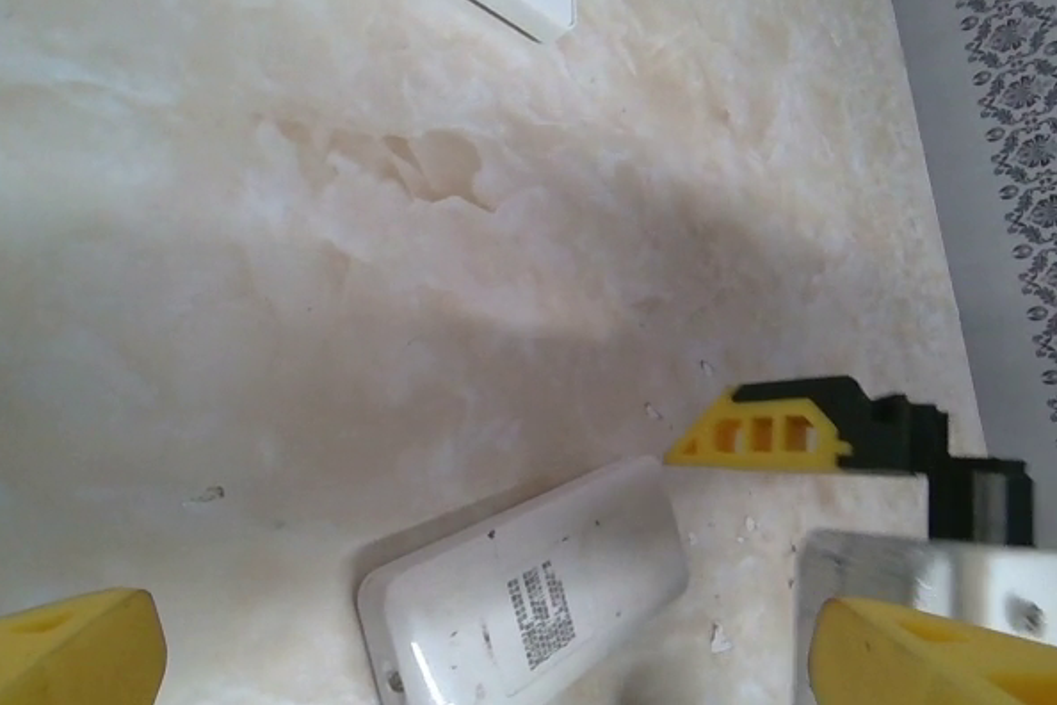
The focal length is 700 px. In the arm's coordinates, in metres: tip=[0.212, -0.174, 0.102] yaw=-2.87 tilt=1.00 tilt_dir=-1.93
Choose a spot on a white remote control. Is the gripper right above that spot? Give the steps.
White remote control: at (522, 607)
Where the gripper would land: (214, 605)
Error right in the image ≈ 0.080 m
Error up in the image ≈ -0.001 m
Image right, in the arm's axes = (cos(yaw), sin(yaw)) = (cos(-2.87), sin(-2.87)) = (-0.963, -0.268)
Image up, in the arm's axes = (-sin(yaw), cos(yaw)) = (0.268, -0.963)
Move = error right × image right + error up × image up = 0.080 × (-0.963, -0.268) + (-0.001) × (0.268, -0.963) = (-0.077, -0.020) m
Goal = tip + move = (0.212, -0.174) + (-0.077, -0.020) = (0.135, -0.194) m
Distance to move = √((-0.077)² + (-0.020)²) = 0.080 m
Lined up (within 0.02 m)? 0.080 ≥ 0.02, so no
